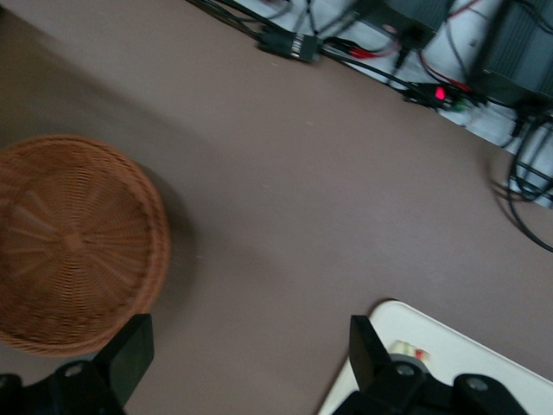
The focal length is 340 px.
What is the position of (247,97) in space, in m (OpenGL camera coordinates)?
(-0.046, 0.170, -0.497)

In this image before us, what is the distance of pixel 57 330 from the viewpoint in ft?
1.501

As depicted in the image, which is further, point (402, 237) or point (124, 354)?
point (402, 237)

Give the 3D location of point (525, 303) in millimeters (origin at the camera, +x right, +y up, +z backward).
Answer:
(362, -133, -488)

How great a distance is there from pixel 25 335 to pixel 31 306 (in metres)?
0.042

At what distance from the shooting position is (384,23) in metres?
0.469

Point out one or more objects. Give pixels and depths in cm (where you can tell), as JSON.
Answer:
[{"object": "sandwich", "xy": [411, 353]}, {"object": "tray", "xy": [467, 354], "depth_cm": 48.5}, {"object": "basket", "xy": [74, 241], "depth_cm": 47.3}]

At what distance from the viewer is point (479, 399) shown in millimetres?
89

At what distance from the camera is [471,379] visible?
3.82 inches

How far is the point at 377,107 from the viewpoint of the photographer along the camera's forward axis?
1.625 ft

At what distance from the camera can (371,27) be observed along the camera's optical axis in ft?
1.619

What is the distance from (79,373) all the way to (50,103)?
52.8 centimetres

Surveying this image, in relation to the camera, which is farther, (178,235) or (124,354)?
(178,235)

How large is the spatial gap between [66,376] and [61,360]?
0.493 meters

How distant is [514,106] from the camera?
48.2cm

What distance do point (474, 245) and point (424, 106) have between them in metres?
0.218

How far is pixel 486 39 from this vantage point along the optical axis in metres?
0.479
